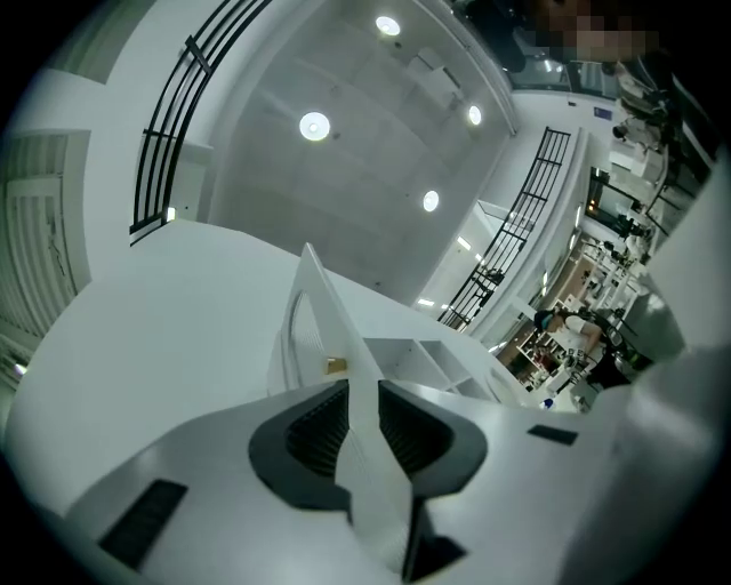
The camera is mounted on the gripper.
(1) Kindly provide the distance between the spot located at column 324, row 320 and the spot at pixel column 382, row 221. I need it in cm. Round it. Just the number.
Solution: 543
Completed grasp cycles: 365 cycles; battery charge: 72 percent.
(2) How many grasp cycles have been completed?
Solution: 365 cycles
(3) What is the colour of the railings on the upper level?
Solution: Black
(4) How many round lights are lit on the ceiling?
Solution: There are four round lights lit on the ceiling.
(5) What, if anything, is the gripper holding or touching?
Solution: The gripper is holding a thin, white, flat piece between its dark jaws.
